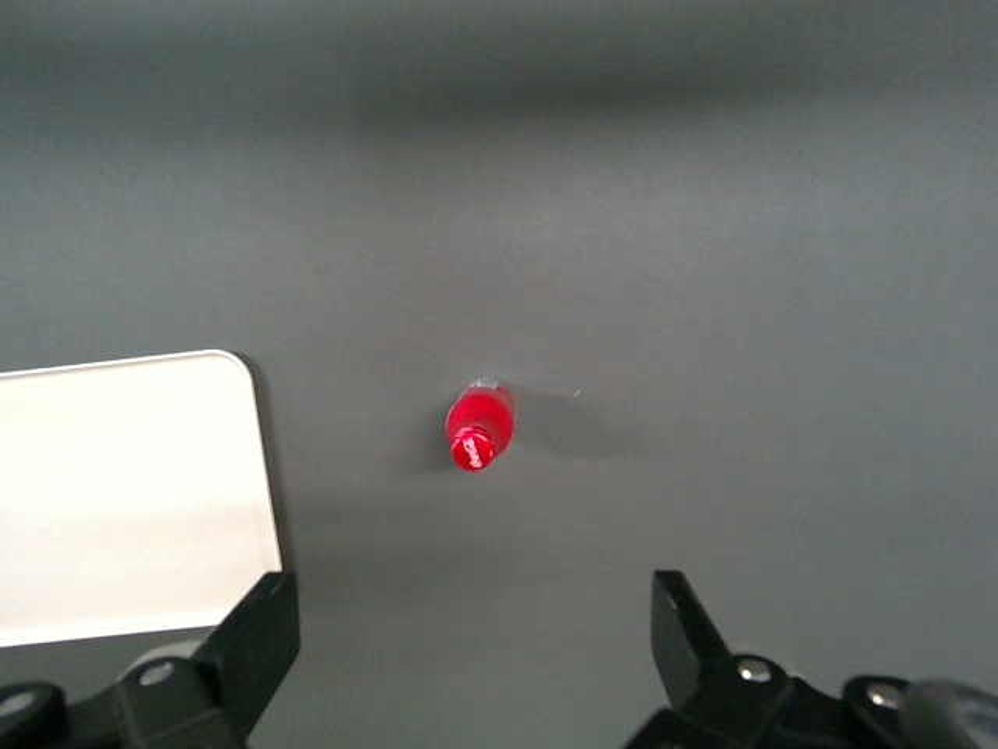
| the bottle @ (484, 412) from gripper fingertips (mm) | 275 |
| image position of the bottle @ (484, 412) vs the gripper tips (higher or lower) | higher |
